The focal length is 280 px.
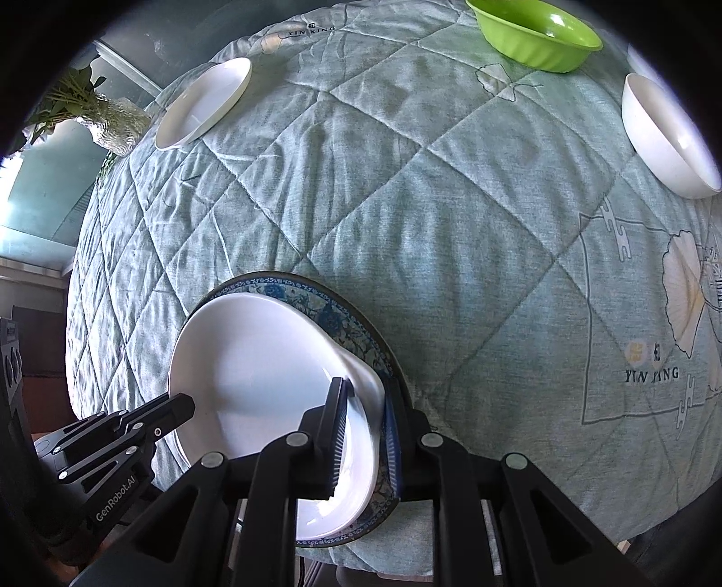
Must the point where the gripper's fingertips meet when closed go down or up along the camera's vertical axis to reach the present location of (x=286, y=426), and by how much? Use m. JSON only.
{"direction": "down", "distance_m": 0.028}

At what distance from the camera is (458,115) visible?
0.481 feet

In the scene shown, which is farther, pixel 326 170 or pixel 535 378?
pixel 326 170

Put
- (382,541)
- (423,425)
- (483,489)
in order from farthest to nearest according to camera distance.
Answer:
(382,541) → (423,425) → (483,489)

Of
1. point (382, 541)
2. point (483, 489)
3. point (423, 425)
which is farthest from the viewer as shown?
point (382, 541)

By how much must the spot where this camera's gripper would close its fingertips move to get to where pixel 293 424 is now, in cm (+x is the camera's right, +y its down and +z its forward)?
(-4.0, 2.6, 1.3)

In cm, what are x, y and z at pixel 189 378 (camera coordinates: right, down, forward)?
(-11.7, 4.4, 15.6)

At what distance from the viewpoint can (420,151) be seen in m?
0.151

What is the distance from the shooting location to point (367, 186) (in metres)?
0.157

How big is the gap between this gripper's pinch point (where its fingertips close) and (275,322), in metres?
0.056

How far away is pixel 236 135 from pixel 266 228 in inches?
4.82

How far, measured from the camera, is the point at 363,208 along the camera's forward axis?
0.156 m

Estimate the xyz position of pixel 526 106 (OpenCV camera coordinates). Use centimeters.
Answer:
(12.0, -15.1, 13.4)

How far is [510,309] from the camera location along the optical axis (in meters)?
0.129

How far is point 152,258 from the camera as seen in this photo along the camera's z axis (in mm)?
209

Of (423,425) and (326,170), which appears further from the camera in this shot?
(326,170)

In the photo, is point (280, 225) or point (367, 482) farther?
point (280, 225)

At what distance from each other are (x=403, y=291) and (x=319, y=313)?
0.046 metres

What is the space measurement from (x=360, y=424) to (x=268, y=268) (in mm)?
111

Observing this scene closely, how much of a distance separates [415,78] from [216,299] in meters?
0.218

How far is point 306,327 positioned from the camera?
125 millimetres

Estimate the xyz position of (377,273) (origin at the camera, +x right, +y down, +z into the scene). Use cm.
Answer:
(0.7, -2.1, 15.0)

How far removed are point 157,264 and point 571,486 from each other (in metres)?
0.366

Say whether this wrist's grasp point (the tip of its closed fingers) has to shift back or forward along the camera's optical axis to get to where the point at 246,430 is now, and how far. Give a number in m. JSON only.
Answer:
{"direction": "forward", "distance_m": 0.023}

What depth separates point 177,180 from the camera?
21.4 centimetres

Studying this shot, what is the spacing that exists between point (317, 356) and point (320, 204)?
0.095 metres

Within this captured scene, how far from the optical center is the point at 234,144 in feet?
0.645
